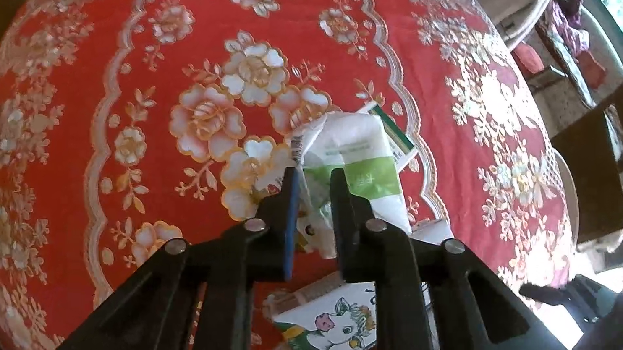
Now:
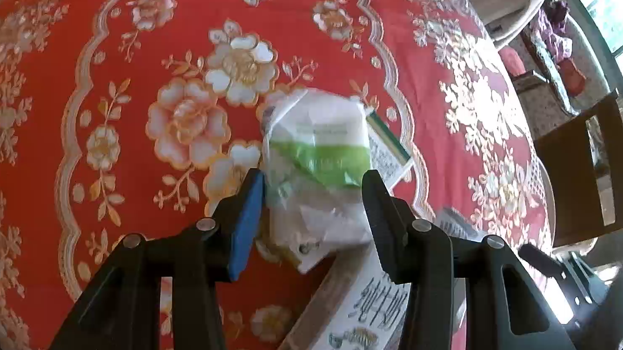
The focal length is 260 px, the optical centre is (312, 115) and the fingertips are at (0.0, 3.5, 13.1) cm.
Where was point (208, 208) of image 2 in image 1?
[224, 196]
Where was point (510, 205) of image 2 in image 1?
[525, 196]
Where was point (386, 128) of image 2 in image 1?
[392, 122]
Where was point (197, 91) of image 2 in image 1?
[215, 94]
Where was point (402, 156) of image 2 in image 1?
[407, 148]
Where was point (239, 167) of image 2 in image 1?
[253, 159]
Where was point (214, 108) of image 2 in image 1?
[231, 109]
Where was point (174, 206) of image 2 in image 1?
[194, 195]
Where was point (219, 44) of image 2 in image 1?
[234, 53]
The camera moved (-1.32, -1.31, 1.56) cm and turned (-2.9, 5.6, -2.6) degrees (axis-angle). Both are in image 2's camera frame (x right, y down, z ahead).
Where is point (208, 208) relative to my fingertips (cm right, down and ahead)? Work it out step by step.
Match in image 1: (224, 196)
Lens distortion: too large to triangulate
Depth by eye: about 14.0 cm
Right of the camera: about -6.2 cm
Down from the camera: about 5.6 cm
From the fingertips = (right, down, depth) - fingertips = (-6.2, 5.6, 14.0) - (0.0, 3.5, 13.1) = (-6.2, 2.1, 0.9) cm
Between the fingers? no
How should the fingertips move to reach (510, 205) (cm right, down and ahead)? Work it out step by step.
Match in image 1: (525, 196)
Lens distortion: too large to triangulate
Depth by eye: about 22.1 cm
Right of the camera: about 22.9 cm
Down from the camera: about 10.4 cm
From the fingertips = (right, down, depth) - fingertips = (22.9, 10.4, 22.1) - (0.0, 3.5, 13.1) = (22.9, 6.9, 9.0) cm
Between the fingers? no
